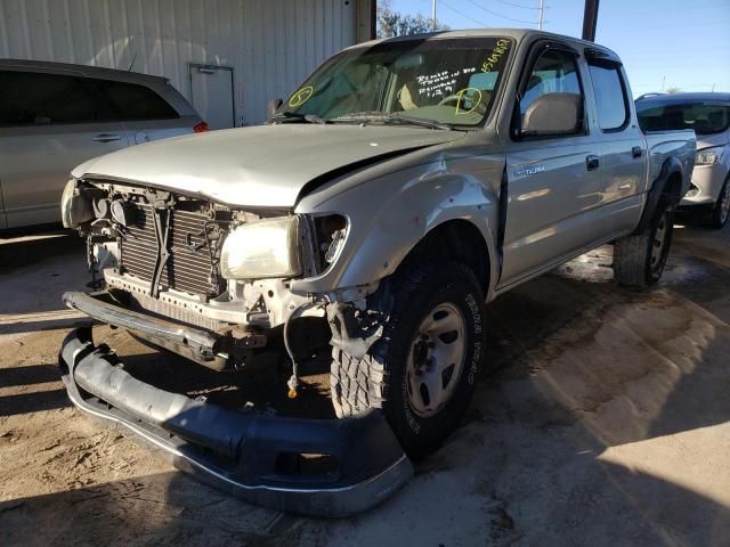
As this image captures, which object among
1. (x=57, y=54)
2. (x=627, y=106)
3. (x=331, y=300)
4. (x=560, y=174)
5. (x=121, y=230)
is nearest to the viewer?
(x=331, y=300)

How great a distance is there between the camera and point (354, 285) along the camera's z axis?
2225 mm

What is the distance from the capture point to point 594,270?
6.42 meters

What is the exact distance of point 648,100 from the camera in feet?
31.3

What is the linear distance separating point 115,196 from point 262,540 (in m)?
1.75

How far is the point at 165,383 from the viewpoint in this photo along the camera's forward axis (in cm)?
349

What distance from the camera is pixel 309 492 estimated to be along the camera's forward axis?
226 centimetres

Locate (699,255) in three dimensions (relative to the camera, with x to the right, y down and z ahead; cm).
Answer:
(407, -21, 727)

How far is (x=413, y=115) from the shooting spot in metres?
3.40

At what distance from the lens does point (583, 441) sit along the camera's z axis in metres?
2.99

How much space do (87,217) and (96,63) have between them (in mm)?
6342

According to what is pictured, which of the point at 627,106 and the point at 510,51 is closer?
the point at 510,51

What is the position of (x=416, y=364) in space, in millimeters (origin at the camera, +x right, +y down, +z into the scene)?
(238, 415, 2740)

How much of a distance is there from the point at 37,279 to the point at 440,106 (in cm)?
416

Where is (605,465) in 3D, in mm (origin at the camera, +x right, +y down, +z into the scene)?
(1121, 897, 2793)

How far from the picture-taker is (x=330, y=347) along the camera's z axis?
9.06 feet

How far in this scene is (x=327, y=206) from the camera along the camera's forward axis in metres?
2.18

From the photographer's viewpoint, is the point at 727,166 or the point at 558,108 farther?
the point at 727,166

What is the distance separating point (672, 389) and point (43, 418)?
3.56 meters

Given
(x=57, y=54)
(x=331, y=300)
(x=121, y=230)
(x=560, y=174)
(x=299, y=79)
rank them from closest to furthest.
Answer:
(x=331, y=300)
(x=121, y=230)
(x=560, y=174)
(x=57, y=54)
(x=299, y=79)

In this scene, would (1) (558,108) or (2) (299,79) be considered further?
(2) (299,79)

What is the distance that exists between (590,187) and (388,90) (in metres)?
1.51

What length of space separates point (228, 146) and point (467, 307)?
136 centimetres
